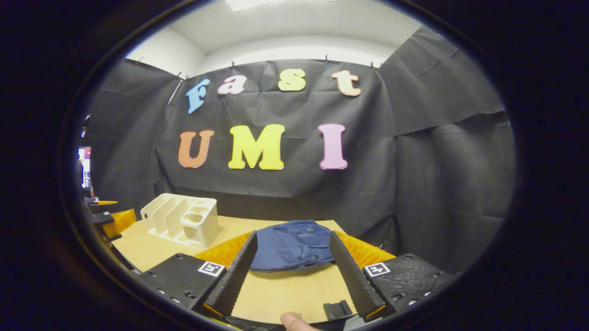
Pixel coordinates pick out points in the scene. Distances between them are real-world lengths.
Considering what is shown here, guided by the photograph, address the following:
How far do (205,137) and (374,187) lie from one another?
1.150 meters

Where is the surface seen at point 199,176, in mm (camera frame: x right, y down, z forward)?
(-611, -21, 874)

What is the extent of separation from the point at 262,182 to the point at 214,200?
319mm

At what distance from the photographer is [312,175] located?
2.789ft

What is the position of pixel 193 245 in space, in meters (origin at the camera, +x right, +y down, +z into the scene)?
(-0.382, 0.291, 0.443)

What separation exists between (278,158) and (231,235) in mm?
545

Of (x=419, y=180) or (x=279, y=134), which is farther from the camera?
(x=279, y=134)

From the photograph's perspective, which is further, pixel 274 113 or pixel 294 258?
pixel 274 113

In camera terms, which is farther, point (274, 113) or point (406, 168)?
point (274, 113)

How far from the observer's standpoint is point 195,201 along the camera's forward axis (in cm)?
63.8

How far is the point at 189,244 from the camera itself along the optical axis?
0.445 m

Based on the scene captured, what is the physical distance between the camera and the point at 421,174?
1.895 feet

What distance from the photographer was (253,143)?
88.1cm

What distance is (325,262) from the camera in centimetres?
40.0

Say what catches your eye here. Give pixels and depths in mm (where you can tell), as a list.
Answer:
- blue schoolbag (291, 244): 461 mm
- cream bookshelf (181, 220): 427 mm
- black clip (338, 309)

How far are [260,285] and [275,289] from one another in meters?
0.046

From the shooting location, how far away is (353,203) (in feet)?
2.788

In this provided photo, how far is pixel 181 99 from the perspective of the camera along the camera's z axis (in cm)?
84.1
